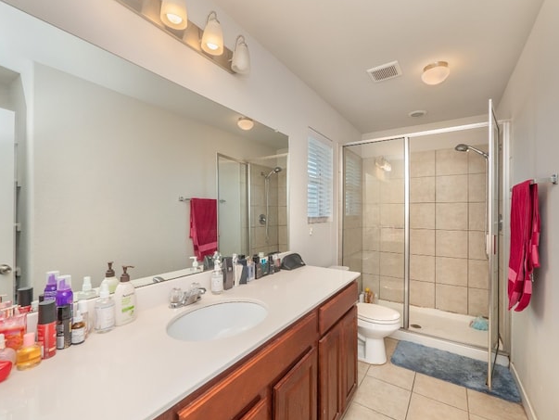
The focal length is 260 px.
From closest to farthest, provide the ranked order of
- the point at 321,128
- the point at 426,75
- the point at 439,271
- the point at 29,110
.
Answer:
the point at 29,110, the point at 426,75, the point at 321,128, the point at 439,271

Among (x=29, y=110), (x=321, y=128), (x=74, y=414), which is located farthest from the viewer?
(x=321, y=128)

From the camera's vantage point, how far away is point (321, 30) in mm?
1662

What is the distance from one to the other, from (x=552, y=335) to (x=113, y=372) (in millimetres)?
1873

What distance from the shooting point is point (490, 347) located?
177cm

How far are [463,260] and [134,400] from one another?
342 centimetres

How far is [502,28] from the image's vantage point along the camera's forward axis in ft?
5.17

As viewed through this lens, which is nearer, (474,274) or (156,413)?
(156,413)

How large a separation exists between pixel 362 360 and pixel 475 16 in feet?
8.38

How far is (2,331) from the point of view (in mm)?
716

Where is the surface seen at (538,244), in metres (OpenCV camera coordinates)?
(1.36, 0.18, 1.32)

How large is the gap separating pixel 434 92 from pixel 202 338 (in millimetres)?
2739

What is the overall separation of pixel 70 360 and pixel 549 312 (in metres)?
2.03

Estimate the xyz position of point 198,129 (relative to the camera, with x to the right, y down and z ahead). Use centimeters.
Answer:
(-43, -44, 142)

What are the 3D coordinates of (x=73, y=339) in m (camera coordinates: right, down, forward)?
(-0.64, 0.40, 0.82)

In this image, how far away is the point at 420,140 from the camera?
3013mm

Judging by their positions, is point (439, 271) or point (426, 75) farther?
point (439, 271)

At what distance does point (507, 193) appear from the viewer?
7.19 ft

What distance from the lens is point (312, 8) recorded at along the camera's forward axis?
4.90ft

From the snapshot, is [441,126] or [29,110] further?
[441,126]

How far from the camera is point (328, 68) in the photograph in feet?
6.80

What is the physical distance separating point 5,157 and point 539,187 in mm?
2357

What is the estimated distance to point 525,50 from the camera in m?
1.71
